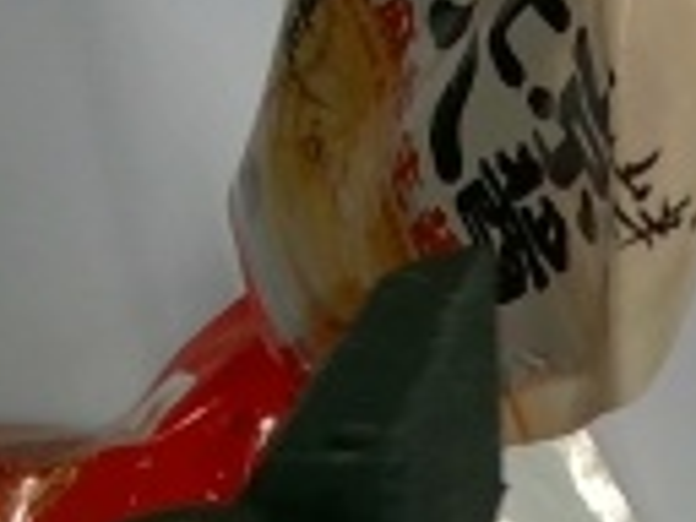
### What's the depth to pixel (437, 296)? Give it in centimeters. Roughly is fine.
9 centimeters

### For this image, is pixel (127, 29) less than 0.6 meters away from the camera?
yes

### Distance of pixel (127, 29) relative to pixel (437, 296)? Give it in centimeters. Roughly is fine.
24 centimeters

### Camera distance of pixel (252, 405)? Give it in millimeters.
252 millimeters

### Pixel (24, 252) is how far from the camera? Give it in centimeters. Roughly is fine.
29 centimeters

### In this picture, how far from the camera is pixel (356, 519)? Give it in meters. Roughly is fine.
0.07 meters

